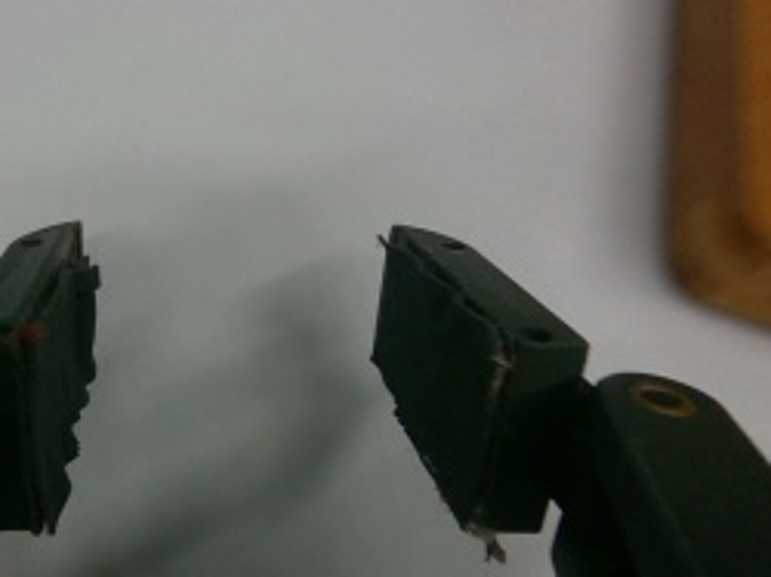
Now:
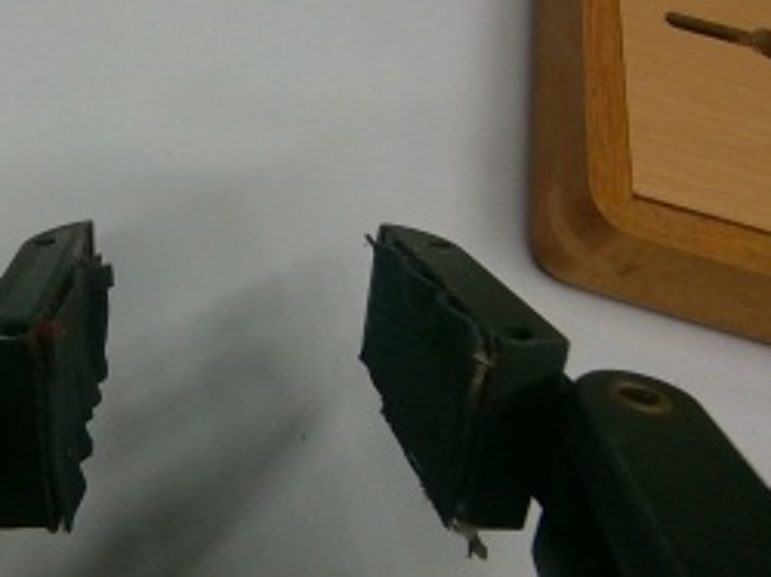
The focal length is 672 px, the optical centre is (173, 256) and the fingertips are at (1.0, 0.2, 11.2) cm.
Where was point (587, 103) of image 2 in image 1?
[740, 113]
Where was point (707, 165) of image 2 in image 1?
out of view
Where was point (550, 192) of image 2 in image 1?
[691, 208]
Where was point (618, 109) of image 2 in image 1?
out of view
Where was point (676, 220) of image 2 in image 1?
out of view
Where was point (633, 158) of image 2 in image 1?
out of view
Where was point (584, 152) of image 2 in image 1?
[735, 166]
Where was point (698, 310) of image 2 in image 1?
out of view
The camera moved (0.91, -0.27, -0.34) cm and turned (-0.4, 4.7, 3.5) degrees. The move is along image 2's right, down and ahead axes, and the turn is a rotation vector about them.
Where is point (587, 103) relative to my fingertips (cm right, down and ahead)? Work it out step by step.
In image 1: (740, 113)
Lens distortion: small
Corrected for the turn = (740, 113) rotated by (0.4, -4.7, -3.5) degrees = (643, 86)
Shift in x = 643 − 587 = 56 px
Pixels from centre = 643 − 173 = 470 px
Depth = (focal length × move right − pixels from centre × move ahead) / shift = (672 × 0.91 − 470 × (-0.34)) / 56 = (611.52 − (-159.8)) / 56 = 771.32 / 56 = 13.8 cm
Right of the camera = (x − centre x) × depth / focal length = (587 − 173) × 13.8 / 672 = 8.5 cm
Down from the camera = (y − centre y) × depth / focal length = (103 − 256) × 13.8 / 672 = -3.1 cm
From the fingertips = (right, down, depth) − fingertips = (8.5, -3.1, 13.8) − (1.0, 0.2, 11.2) = (7.5, -3.3, 2.6) cm
Between the fingers? no
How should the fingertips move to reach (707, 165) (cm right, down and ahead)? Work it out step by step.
In image 1: out of view, so can't triangulate
Depth by eye ≈ 12.3 cm
Right of the camera = (x − centre x) × depth / focal length = (707 − 173) × 12.3 / 672 = 9.8 cm
Down from the camera = (y − centre y) × depth / focal length = (165 − 256) × 12.3 / 672 = -1.7 cm
From the fingertips = (right, down, depth) − fingertips = (9.8, -1.7, 12.3) − (1.0, 0.2, 11.2) = (8.8, -1.9, 1.1) cm
Between the fingers? no
